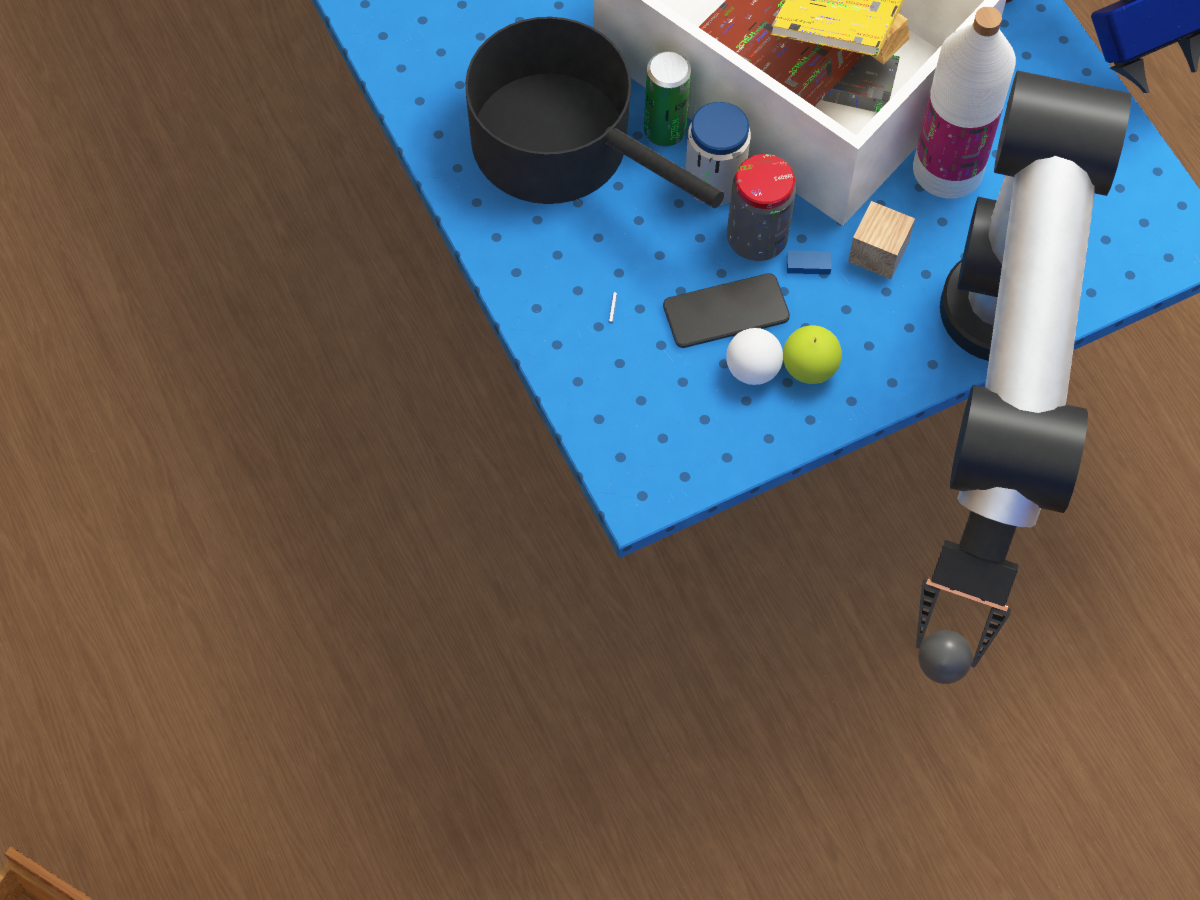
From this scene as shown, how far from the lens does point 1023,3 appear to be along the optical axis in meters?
3.072

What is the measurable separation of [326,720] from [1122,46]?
1.394 m

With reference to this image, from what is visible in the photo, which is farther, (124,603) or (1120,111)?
(124,603)

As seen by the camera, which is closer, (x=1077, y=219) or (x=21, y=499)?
(x=1077, y=219)

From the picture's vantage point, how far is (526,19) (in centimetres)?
290.9

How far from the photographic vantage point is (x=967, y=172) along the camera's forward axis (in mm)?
2890

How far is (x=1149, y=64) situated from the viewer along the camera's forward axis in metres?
3.804

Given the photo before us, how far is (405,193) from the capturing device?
3677mm

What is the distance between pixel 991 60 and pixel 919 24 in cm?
33.0

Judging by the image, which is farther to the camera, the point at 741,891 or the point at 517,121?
the point at 741,891

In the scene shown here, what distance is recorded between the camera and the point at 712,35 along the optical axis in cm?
296.0

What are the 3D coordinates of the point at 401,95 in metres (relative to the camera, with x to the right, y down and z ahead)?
(-0.250, -0.446, 2.995)

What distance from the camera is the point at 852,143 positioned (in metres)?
2.771

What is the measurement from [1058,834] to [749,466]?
2.692 feet

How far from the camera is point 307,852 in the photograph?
10.544 feet

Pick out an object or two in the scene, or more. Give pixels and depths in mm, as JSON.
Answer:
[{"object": "block", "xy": [808, 262], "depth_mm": 2881}, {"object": "box", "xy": [866, 84], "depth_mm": 2974}]

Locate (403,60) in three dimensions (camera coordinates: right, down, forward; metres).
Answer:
(-0.249, -0.494, 3.019)

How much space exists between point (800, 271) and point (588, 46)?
1.262ft
